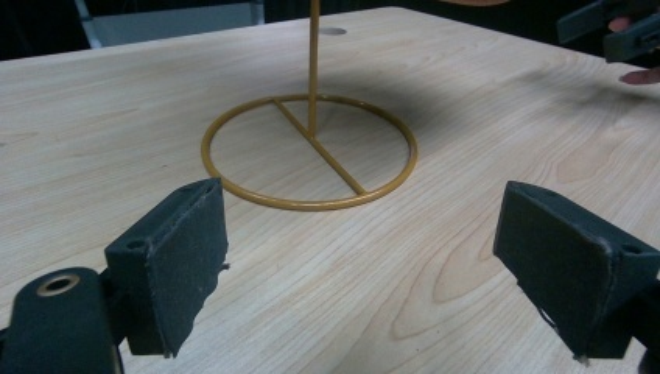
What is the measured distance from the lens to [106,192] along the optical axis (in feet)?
0.665

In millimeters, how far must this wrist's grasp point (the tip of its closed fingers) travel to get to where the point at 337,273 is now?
62

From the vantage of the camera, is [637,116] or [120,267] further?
[637,116]

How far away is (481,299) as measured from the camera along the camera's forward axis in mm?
156

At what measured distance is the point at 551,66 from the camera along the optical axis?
44.2 cm

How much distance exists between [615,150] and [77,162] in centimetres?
40.5

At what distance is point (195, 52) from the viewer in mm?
418

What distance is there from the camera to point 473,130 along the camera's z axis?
0.289 metres

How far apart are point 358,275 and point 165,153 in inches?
6.47

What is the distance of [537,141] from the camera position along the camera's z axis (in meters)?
0.279

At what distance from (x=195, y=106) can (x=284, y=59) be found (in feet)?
0.495

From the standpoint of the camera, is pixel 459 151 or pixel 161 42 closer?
pixel 459 151

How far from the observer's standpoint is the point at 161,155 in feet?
0.779

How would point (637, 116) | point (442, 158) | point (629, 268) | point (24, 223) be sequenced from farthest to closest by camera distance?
point (637, 116) → point (442, 158) → point (24, 223) → point (629, 268)

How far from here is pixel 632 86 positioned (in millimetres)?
393

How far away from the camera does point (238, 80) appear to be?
354 mm

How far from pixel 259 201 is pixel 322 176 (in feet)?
0.153

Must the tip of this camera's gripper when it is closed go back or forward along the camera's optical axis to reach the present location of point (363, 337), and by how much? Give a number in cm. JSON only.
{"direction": "forward", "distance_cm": 2.6}

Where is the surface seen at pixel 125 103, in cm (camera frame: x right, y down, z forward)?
(-18.3, -7.5, 30.0)

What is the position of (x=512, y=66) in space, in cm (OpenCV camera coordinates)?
(23.4, -15.5, 43.1)

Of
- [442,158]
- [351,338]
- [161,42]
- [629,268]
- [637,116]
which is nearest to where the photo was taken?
[629,268]

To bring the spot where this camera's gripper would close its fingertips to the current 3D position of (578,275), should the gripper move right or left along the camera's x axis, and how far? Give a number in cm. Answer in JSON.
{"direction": "right", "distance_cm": 4.1}

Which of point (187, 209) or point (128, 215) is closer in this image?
point (187, 209)

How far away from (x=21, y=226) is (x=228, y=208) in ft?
0.349

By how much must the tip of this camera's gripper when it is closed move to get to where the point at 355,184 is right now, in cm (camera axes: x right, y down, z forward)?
(0.7, -0.9, 10.3)

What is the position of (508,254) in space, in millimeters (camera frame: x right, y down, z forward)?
(49, 19, 93)

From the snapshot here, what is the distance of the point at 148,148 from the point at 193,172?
49 millimetres
